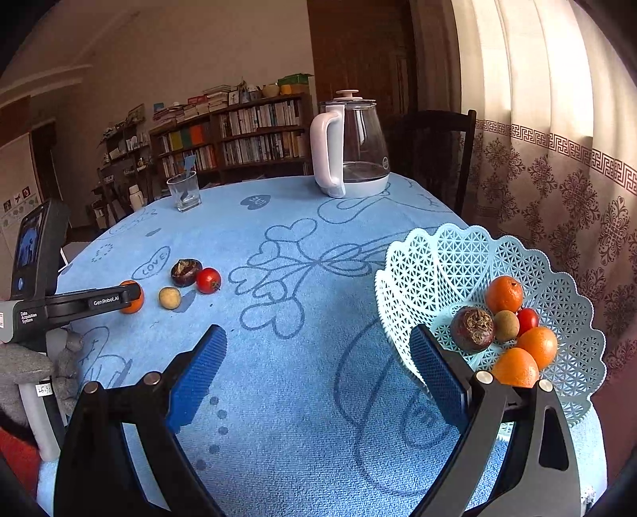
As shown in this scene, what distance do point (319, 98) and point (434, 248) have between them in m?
1.963

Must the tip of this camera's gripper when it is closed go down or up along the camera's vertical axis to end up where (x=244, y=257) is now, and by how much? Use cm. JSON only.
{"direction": "up", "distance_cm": 4.0}

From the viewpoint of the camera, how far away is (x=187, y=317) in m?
0.225

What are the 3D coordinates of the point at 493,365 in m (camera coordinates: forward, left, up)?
(0.142, -0.140, -0.083)

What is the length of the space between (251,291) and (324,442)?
0.169 meters

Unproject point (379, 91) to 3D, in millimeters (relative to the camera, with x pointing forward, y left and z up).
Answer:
(1567, -506, 1348)

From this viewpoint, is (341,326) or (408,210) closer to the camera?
(341,326)

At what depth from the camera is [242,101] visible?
1622mm

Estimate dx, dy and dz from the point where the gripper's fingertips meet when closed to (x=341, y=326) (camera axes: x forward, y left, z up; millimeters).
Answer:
(73, -21, -20)

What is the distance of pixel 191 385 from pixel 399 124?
2108 millimetres

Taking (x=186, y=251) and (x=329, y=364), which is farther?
(x=186, y=251)

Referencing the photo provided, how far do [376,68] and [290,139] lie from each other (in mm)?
940

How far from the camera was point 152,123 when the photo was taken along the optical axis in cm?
192.8

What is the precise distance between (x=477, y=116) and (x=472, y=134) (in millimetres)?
101

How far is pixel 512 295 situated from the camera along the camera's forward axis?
163 millimetres

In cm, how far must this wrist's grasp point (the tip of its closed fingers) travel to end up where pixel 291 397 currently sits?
6.7

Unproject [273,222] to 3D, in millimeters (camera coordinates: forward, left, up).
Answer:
(377, 67, 60)

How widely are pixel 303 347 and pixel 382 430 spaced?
0.298 feet

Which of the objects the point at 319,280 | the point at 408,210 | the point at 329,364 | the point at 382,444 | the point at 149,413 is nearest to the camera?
the point at 149,413

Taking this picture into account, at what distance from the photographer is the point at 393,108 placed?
1621 mm

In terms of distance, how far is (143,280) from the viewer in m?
0.283

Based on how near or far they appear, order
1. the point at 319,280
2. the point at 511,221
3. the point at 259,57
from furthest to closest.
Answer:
the point at 259,57, the point at 511,221, the point at 319,280

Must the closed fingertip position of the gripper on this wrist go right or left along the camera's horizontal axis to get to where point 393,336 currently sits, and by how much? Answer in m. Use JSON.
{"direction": "right", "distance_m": 0.041}

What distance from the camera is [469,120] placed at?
0.815 metres

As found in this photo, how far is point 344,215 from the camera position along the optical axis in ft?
1.216

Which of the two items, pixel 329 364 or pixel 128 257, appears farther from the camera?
pixel 128 257

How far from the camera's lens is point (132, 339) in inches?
7.76
